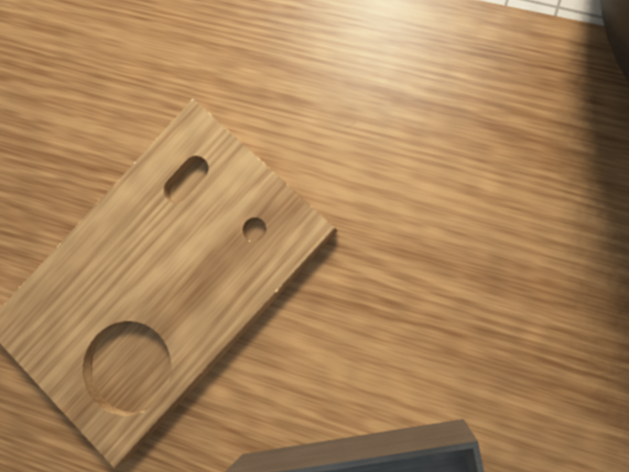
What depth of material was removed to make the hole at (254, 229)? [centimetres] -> about 0.4 cm
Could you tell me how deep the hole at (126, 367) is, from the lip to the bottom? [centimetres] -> about 0.6 cm
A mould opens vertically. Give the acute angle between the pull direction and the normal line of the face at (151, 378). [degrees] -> about 0°
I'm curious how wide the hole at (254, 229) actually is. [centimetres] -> about 1.0 cm
